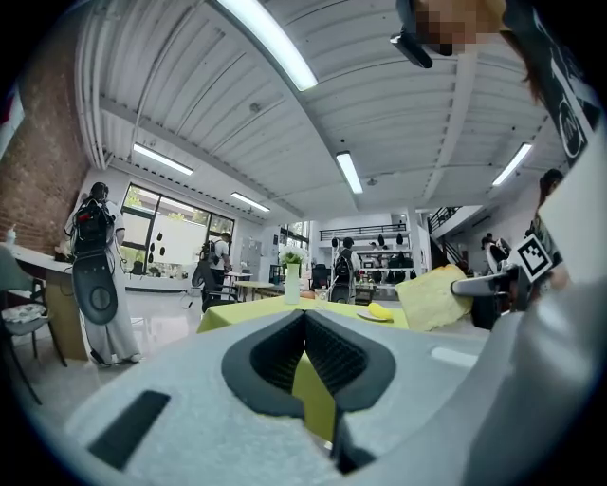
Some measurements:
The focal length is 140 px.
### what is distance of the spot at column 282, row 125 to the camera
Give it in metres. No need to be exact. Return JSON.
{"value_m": 1.7}

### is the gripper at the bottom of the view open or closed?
it looks mostly closed, with the jaw tips touching or nearly touching.

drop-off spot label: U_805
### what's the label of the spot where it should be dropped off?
the drop-off spot is labelled U_805.

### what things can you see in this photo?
there's a table with a yellow-green cloth, a slice of bread, a white vase, something yellow on a plate, a chair, and several people in a big room.

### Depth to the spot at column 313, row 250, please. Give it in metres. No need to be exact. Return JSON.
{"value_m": 6.2}

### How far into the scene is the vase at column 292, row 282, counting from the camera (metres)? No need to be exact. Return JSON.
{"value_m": 0.8}

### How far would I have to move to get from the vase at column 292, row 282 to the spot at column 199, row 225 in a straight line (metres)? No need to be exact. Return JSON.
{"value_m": 4.6}

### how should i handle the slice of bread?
hold it with a light, even grip so it doesn't get squashed or torn.

